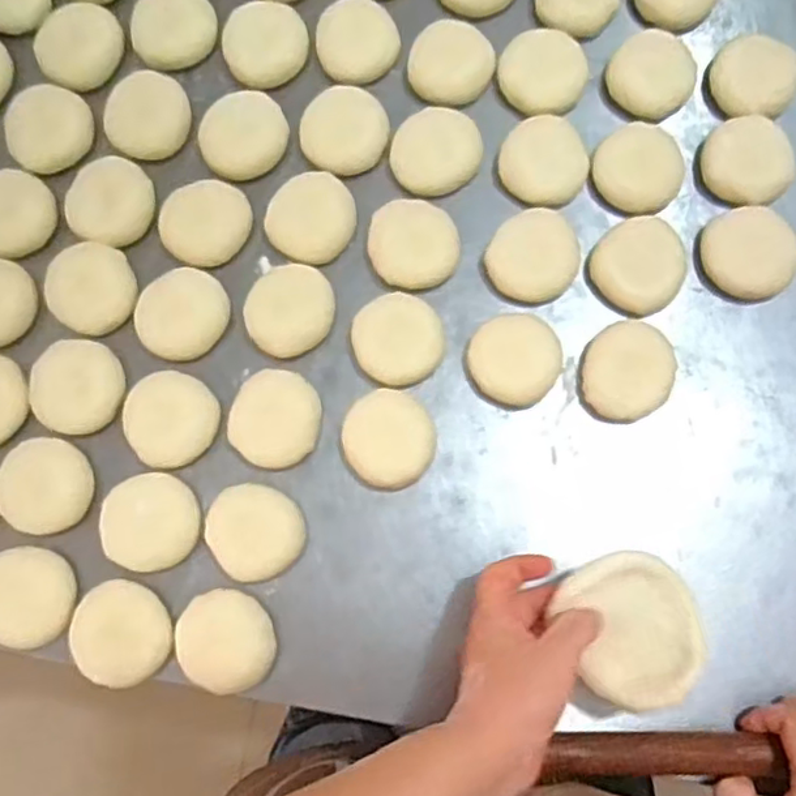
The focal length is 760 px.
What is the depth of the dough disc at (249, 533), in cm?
54.3
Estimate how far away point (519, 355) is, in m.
0.550
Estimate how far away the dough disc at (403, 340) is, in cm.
56.6
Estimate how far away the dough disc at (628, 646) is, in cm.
46.8
